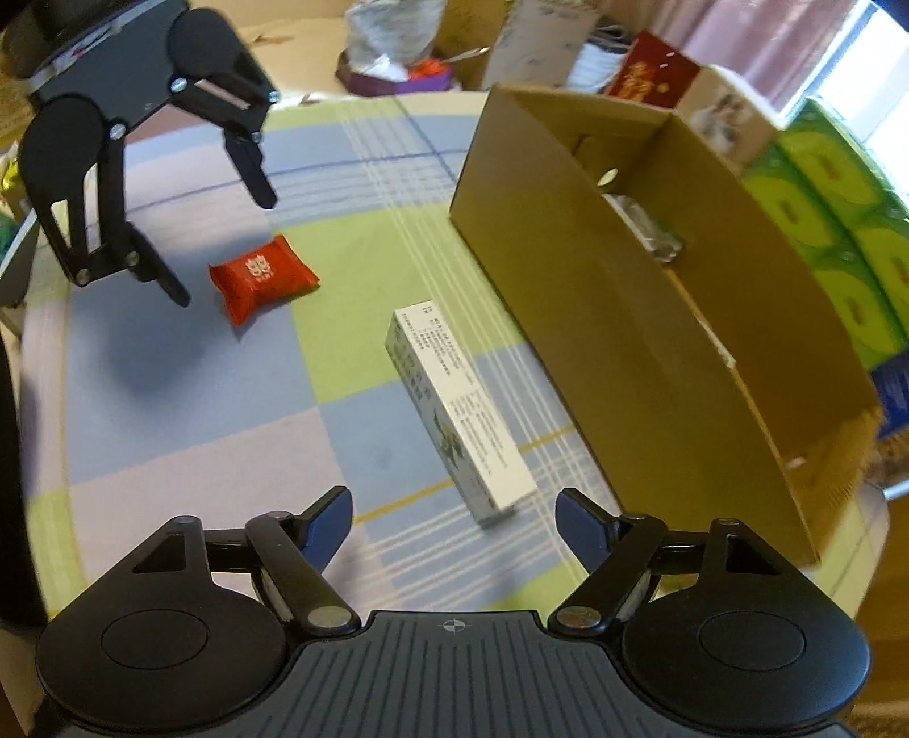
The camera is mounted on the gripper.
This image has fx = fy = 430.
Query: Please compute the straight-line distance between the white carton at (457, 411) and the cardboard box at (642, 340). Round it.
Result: 10 cm
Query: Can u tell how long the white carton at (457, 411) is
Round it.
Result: 12 cm
